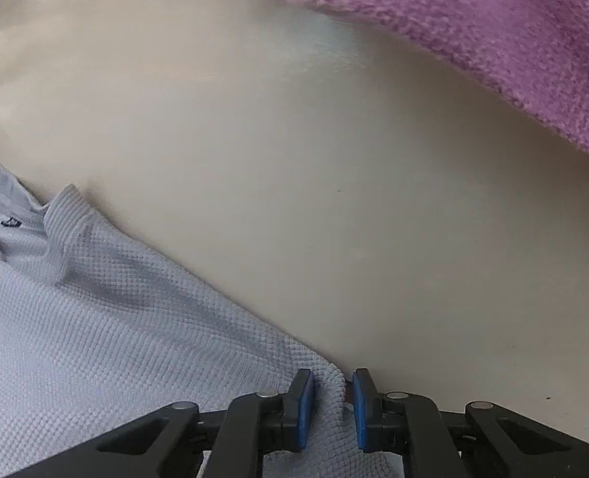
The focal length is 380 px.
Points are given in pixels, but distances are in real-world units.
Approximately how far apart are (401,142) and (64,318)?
15.3 cm

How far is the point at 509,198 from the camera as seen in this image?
0.368 feet

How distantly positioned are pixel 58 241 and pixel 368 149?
0.458 ft

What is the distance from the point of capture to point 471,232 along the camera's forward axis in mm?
120

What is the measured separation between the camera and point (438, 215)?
124 mm

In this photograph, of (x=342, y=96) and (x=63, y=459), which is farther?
(x=342, y=96)

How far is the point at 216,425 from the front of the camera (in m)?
0.085

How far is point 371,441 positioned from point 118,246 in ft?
0.427

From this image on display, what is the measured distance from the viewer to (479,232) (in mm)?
119

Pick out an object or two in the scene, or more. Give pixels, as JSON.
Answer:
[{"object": "purple fleece fabric", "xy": [574, 63]}, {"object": "grey shirt", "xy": [83, 306]}]

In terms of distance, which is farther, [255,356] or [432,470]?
[255,356]

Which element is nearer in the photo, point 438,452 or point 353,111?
point 438,452

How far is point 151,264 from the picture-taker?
0.153 meters

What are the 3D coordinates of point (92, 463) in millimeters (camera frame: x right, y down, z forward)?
(-41, 41, 57)

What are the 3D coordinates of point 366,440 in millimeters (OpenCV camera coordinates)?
(18, 51, 86)

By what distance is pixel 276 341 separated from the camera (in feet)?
0.473

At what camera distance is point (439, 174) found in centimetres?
12.1

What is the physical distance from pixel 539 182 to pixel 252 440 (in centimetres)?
11.5
